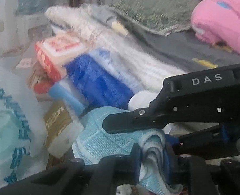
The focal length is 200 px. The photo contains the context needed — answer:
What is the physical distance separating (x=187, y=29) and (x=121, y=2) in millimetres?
253

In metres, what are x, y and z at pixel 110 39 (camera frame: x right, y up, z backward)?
(-0.022, 0.121, -0.410)

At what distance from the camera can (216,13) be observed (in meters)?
0.52

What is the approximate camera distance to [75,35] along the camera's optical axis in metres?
0.47

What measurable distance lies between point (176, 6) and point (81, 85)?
58.2 cm

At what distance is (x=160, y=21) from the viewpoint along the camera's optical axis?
0.59 m

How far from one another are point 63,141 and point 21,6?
5.297 ft

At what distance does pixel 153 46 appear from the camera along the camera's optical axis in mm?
455

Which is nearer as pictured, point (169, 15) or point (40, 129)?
point (40, 129)

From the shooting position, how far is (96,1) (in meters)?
1.73

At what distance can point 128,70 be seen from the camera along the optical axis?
34.7cm

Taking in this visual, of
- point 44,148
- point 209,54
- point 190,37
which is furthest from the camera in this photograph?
point 190,37

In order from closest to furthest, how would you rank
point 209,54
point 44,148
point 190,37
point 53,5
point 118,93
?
point 44,148
point 118,93
point 209,54
point 190,37
point 53,5

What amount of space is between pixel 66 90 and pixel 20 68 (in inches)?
9.17

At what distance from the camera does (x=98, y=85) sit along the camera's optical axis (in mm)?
305

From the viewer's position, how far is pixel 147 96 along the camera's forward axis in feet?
0.85

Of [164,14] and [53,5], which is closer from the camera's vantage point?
[164,14]

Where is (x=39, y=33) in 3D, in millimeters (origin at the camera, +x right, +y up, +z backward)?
(-695, 537, -1533)

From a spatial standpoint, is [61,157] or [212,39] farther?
[212,39]

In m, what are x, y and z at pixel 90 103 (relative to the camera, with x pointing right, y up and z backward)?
(-0.048, -0.010, -0.318)

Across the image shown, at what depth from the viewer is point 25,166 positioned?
20.1 centimetres

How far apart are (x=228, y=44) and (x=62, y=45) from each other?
0.46 m

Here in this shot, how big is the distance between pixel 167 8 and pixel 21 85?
59.4cm
